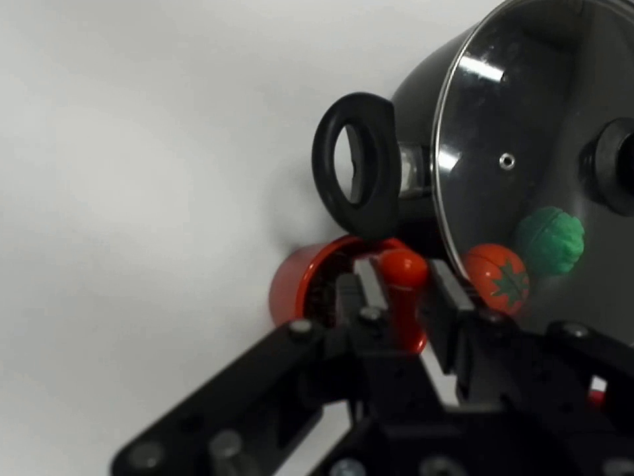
In this image, the depth of the spot at (32, 188) is roughly 11.8 inches.
In this image, the depth of the spot at (386, 103) is roughly 10.6 inches.
Measured from the camera, the farther of the spot at (605, 88) and the spot at (146, 377) is the spot at (605, 88).
The spot at (208, 424) and the spot at (32, 188) are 10.7 inches apart.
Between the spot at (208, 424) and the spot at (140, 206), the more distant from the lens is the spot at (140, 206).
The direct distance between the spot at (146, 377) and the spot at (140, 206) works out to 4.5 inches.
The spot at (261, 276) appears at a camera distance of 13.8 inches.
